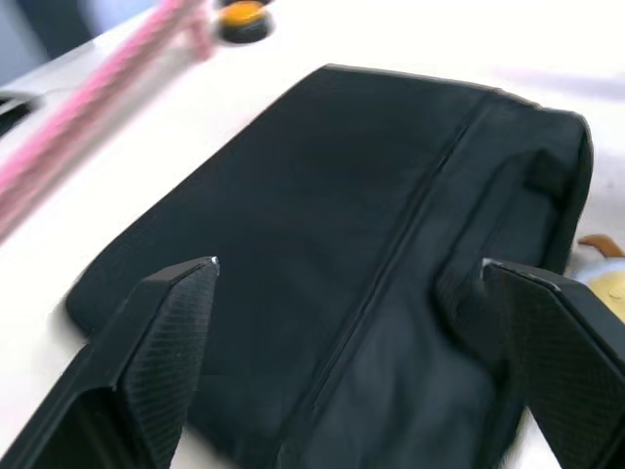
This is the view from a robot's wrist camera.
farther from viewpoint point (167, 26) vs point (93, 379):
point (167, 26)
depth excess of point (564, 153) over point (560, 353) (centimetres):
22
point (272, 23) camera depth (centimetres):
60
